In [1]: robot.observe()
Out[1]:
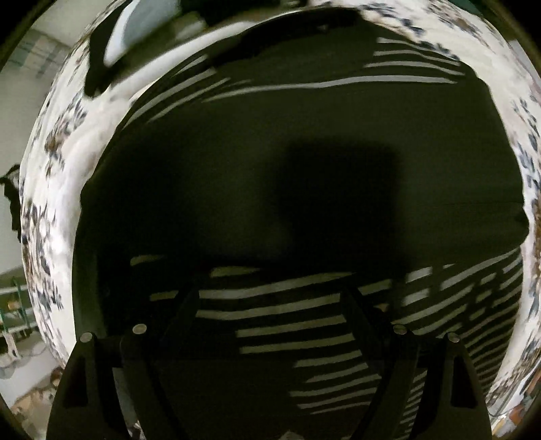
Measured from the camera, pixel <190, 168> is 16.4 cm away.
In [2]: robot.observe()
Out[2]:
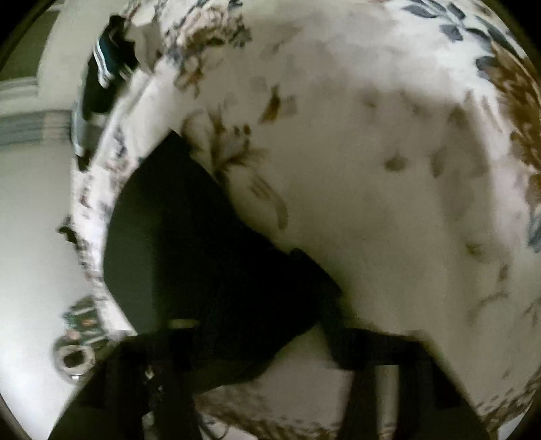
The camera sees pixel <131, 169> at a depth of 25.1 cm.
